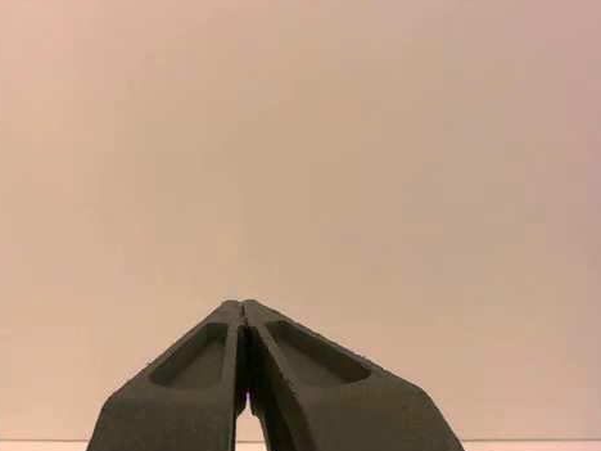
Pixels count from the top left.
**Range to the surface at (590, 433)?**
643 mm

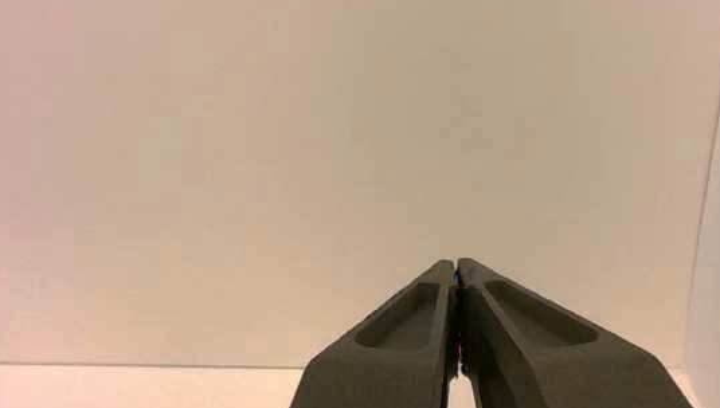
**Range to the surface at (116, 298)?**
587 mm

